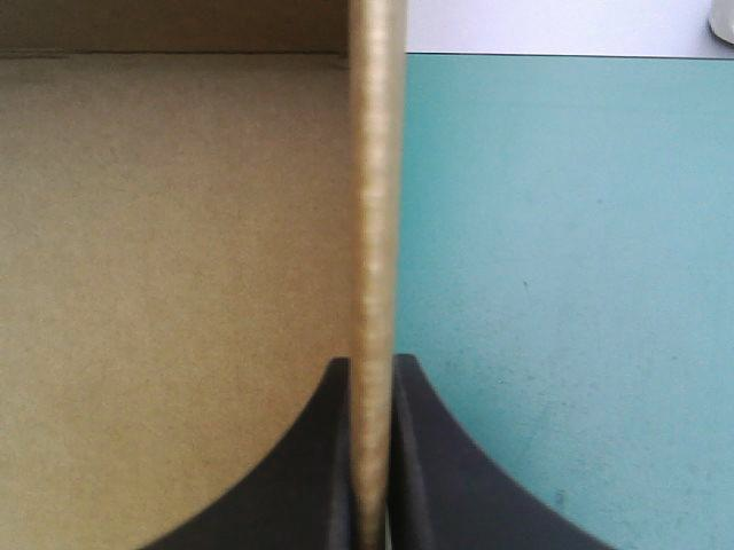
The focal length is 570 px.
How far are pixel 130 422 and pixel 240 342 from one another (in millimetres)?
43

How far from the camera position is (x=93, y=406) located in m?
0.17

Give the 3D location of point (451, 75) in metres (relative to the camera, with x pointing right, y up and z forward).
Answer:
(0.080, 0.164, 0.536)

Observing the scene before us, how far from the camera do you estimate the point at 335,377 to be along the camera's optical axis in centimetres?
10.7

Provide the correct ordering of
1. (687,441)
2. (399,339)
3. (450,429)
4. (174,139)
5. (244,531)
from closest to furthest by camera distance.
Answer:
1. (244,531)
2. (450,429)
3. (174,139)
4. (687,441)
5. (399,339)

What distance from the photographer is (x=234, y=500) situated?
2.75 inches

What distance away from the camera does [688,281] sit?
404 mm

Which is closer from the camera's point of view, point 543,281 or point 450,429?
point 450,429

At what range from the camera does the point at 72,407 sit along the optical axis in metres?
0.17

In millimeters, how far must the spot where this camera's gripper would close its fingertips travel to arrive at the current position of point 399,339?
320

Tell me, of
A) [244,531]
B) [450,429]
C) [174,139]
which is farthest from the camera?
[174,139]

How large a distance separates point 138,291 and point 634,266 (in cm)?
36.1

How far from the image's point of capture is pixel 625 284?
413mm

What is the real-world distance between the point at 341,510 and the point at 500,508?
0.062ft

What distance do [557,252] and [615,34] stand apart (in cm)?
22.1

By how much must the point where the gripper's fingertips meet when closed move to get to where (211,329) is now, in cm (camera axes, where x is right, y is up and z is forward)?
(-4.8, 0.8, 4.8)

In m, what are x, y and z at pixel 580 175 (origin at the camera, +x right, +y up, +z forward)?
(0.173, 0.058, 0.458)

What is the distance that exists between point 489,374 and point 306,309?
275 mm

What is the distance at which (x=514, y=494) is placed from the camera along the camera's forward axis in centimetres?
7.3

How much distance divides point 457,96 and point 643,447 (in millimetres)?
324

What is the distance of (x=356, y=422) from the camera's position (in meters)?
0.08

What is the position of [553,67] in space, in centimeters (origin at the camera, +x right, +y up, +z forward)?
(16.8, 16.3, 51.1)

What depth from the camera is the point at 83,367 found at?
0.17 metres

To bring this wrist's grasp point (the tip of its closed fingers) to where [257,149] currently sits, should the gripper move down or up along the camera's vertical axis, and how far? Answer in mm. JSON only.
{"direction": "up", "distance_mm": 61}

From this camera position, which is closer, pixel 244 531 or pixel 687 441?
pixel 244 531

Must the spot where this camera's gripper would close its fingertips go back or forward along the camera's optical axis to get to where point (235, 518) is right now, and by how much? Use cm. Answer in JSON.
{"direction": "back", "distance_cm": 5.7}

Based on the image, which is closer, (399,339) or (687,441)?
(687,441)
